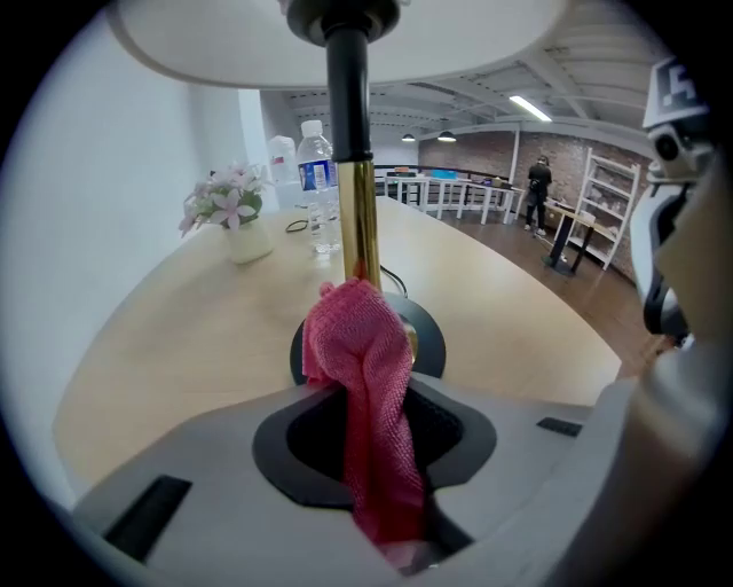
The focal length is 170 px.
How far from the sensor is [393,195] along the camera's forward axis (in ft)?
10.606

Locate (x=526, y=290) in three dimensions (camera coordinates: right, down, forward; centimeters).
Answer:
(24.7, 0.1, 21.4)

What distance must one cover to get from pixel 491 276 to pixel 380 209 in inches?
18.69

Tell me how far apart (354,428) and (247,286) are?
0.880 ft

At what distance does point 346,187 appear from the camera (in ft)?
0.277

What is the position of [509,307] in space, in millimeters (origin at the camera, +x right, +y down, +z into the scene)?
(186, 23, 191)

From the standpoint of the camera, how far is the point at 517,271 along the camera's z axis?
25.5 cm

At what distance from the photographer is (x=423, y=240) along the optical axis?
1.185 ft

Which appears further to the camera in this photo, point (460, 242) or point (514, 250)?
point (514, 250)

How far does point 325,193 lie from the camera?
259 mm

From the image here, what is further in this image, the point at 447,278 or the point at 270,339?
the point at 447,278

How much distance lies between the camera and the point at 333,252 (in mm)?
328

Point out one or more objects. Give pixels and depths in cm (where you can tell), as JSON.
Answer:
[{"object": "water bottle", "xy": [321, 185]}, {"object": "brass stem", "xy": [362, 218], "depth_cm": 9.4}, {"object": "pink cloth", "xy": [364, 354], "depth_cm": 9.8}]

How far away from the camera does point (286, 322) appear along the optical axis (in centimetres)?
18.9

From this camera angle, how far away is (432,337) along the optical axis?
0.142 m

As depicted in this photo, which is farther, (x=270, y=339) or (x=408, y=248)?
(x=408, y=248)

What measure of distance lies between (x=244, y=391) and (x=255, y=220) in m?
0.319

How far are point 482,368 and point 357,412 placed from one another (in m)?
0.121
